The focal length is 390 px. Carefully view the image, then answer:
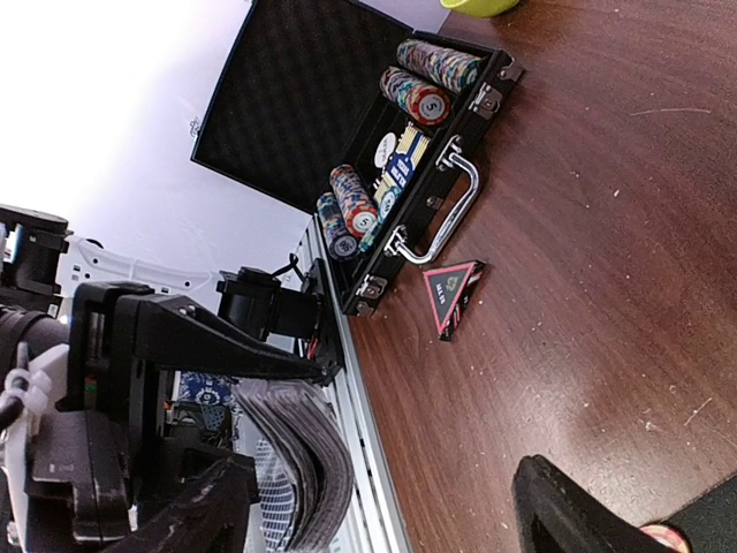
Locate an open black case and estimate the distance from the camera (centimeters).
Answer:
(299,104), 48.5 centimeters

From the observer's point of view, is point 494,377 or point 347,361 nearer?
point 494,377

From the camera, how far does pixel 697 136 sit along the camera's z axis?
153 mm

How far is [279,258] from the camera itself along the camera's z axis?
689 millimetres

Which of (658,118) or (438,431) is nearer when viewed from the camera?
(658,118)

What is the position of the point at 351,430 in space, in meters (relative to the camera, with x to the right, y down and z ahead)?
(-0.023, 0.166, 0.391)

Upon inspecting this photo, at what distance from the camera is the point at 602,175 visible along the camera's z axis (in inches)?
8.19

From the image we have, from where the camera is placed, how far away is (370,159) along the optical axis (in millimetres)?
498

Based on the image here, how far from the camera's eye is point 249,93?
473 mm

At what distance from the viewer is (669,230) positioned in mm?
164

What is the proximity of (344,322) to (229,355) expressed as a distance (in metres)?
0.349

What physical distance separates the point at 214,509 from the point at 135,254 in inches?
27.33

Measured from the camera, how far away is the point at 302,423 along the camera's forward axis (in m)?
0.108

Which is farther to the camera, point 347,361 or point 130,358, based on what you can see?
point 347,361

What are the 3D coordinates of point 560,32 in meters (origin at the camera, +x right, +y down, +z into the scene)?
(0.154, -0.198, 0.256)

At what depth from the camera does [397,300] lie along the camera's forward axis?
37.9 cm

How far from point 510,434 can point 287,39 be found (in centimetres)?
50.1

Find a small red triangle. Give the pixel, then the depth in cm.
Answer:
[453, 296], 29.4 cm

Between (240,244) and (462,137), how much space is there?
1.536ft
